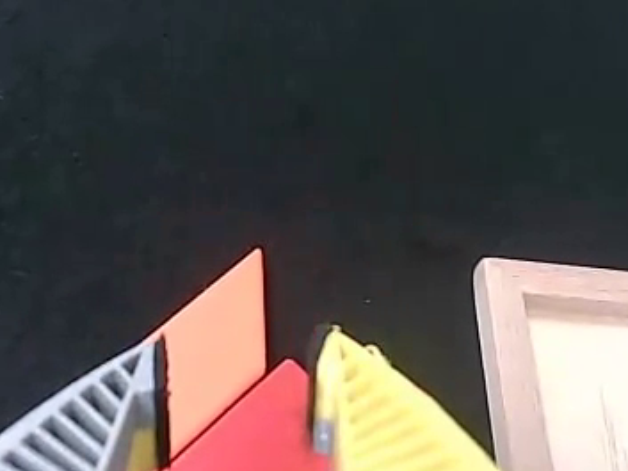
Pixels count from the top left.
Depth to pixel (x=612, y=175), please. about 10.3 in
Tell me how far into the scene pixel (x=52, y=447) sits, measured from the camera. about 3.9 in
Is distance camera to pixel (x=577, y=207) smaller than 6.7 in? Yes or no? no
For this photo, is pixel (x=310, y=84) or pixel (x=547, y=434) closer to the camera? pixel (x=547, y=434)
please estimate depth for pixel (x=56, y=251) about 8.3 in
